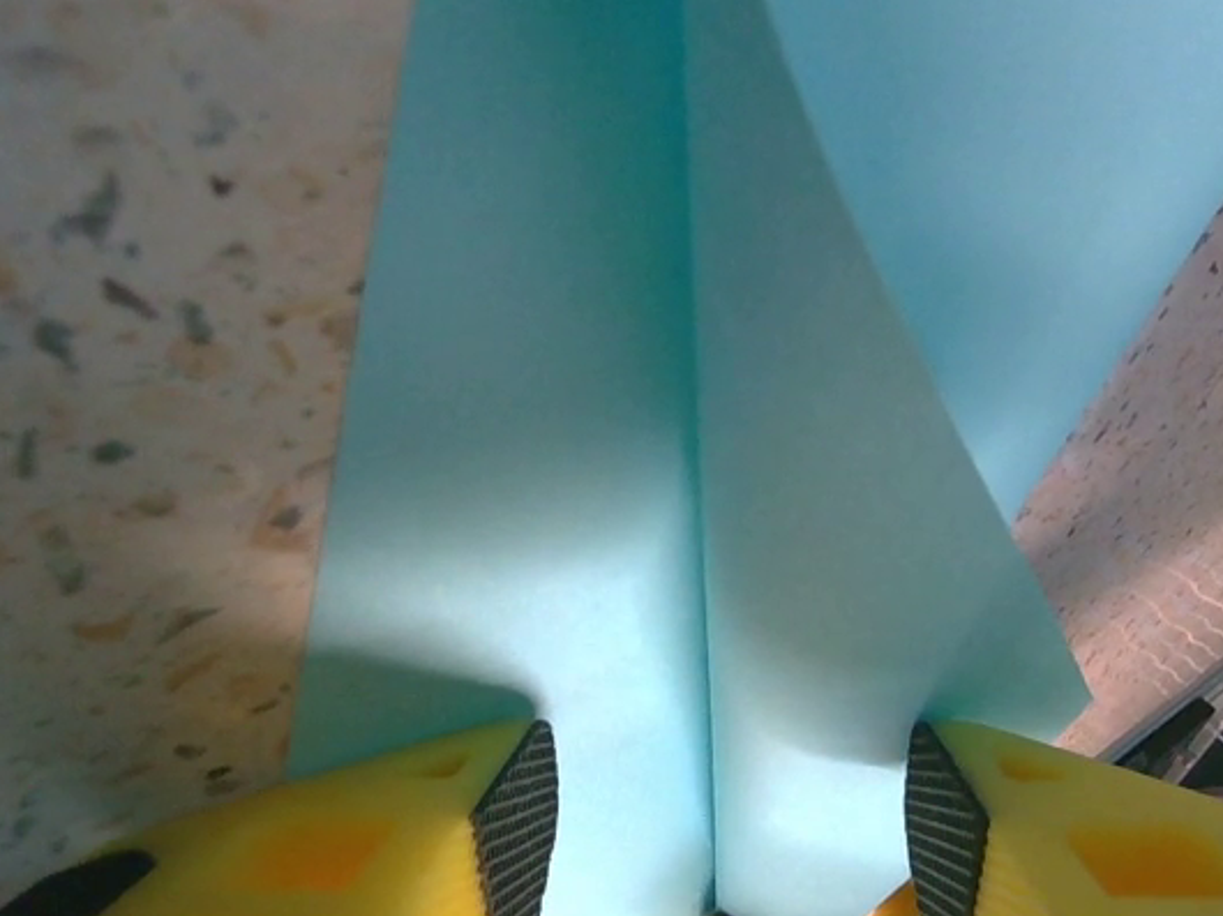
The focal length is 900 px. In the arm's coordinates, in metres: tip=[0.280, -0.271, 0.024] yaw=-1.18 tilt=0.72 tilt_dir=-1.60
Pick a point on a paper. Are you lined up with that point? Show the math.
Paper: pixel (578, 342)
Where the gripper would land if lowered straight down: (659, 682)
Error right in the picture ~ -0.004 m
Error up in the picture ~ 0.049 m
Picture right, in the arm's axes = (cos(yaw), sin(yaw)) = (cos(-1.18), sin(-1.18)) = (0.381, -0.925)
Picture up, in the arm's axes = (-sin(yaw), cos(yaw)) = (0.925, 0.381)
Move = error right * picture right + error up * picture up = -0.004 * (0.381, -0.925) + 0.049 * (0.925, 0.381) = (0.044, 0.022) m
Goal = tip + move = (0.280, -0.271) + (0.044, 0.022) = (0.324, -0.249) m
Length of the move = sqrt(0.044**2 + 0.022**2) = 0.049 m
Lined up (within 0.02 m)? 0.049 >= 0.02, so no
